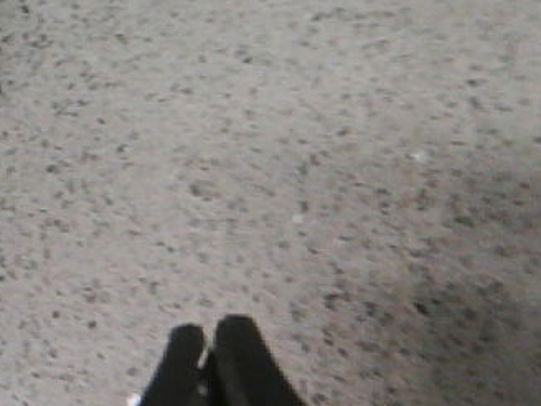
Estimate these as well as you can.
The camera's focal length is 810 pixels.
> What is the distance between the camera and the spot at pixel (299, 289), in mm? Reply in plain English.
Along the camera's viewing axis, the spot at pixel (299, 289) is 212 millimetres out.
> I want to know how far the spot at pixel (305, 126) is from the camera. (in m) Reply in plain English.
Seen from the camera, the spot at pixel (305, 126) lies at a depth of 0.221 metres.
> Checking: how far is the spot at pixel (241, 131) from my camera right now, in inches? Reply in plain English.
The spot at pixel (241, 131) is at a depth of 8.8 inches.
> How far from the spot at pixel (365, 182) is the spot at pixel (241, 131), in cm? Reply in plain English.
In the real scene, the spot at pixel (241, 131) and the spot at pixel (365, 182) are separated by 3.6 centimetres, point to point.
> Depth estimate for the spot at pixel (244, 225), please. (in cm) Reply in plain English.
Looking through the camera, the spot at pixel (244, 225) is about 21.7 centimetres away.
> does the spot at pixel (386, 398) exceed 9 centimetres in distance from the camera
Yes
